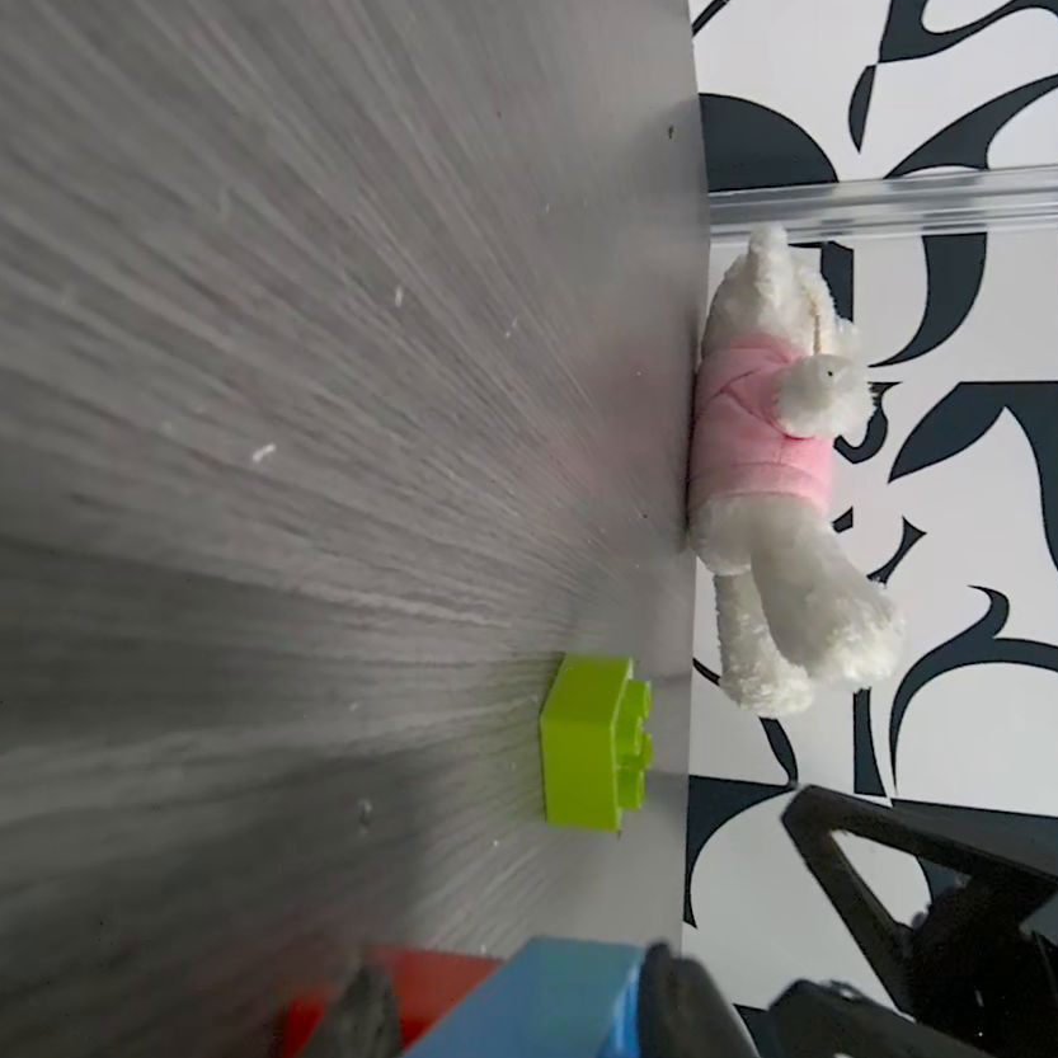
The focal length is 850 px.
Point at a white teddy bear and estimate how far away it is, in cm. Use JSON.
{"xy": [804, 614], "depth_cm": 48.0}
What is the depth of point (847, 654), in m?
0.465
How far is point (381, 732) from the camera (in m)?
0.128
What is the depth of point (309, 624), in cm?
10.6
